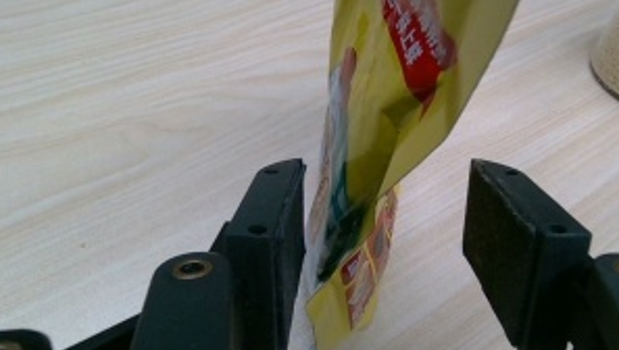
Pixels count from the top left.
(1) Could you work out the distance between the pouch near (388, 105) and the surface at (215, 307) (cm)? Number only.
Solution: 4.0
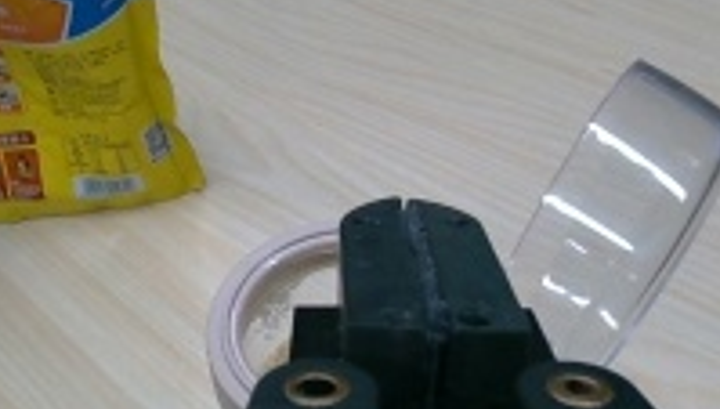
(2) Could you work out the distance between the surface at (504, 45) and the lid near (627, 215) (cm)? Number only.
Solution: 38.8
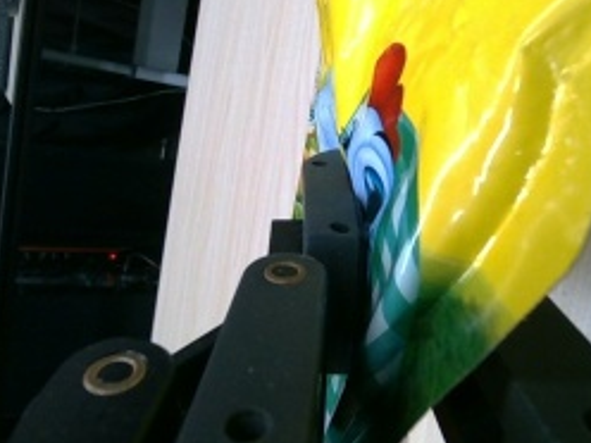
(3) Could you work out the distance between the glossy yellow snack bag near (518, 113) and the surface at (67, 58) (cm)? Number only.
Solution: 170.3
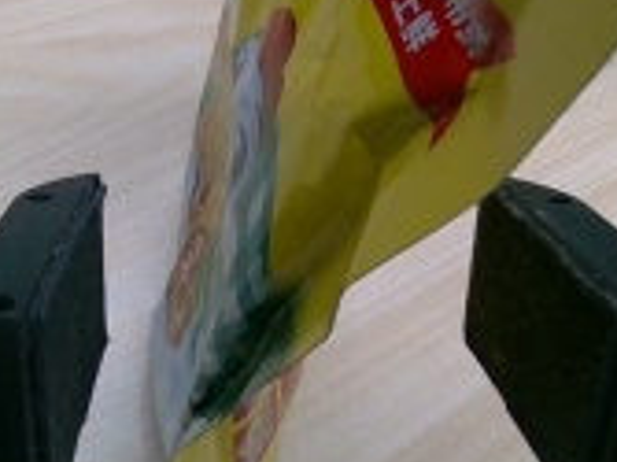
(4) Could you work out the distance between the standing pouch near (378, 75) and the surface at (46, 75) (cm)? Number only.
Solution: 18.3
